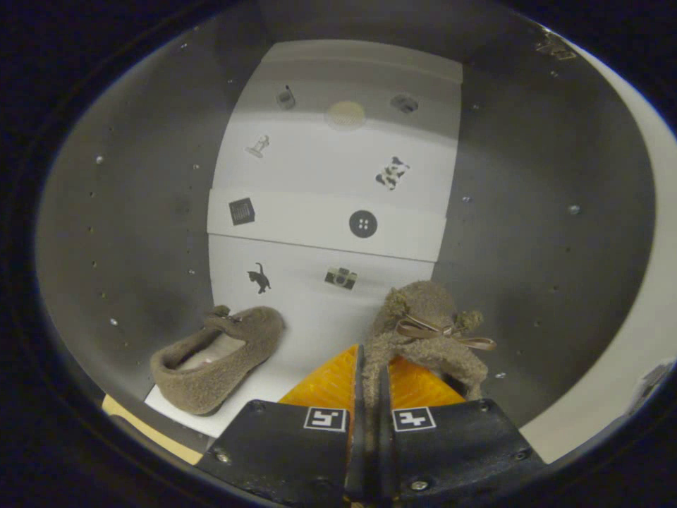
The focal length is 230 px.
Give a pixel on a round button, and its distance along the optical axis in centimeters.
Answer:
[362,224], 30.9 centimeters

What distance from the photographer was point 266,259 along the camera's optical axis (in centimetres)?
32.5

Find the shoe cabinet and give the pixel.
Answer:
[121, 233]

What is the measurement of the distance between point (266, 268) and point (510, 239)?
0.313m

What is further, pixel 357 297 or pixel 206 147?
pixel 357 297

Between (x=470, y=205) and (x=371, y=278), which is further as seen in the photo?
(x=371, y=278)

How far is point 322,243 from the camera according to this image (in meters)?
0.317

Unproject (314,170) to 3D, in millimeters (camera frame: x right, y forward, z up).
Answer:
(-36, 291, 131)

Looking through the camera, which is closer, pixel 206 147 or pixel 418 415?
pixel 418 415

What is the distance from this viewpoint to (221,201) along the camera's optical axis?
0.985ft

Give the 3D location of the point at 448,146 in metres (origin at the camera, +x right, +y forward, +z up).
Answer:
(0.155, 0.270, 0.184)

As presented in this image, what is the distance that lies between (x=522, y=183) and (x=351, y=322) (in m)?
0.320

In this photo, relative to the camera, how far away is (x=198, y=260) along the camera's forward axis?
0.292 meters

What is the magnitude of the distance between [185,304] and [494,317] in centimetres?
37.2

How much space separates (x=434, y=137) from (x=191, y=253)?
0.393m

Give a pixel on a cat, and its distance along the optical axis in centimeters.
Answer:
(259, 278), 33.3 centimeters

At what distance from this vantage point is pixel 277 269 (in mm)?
329

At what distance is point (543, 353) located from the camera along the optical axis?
0.091m

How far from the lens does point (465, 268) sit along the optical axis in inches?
9.19

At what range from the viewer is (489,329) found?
165 millimetres
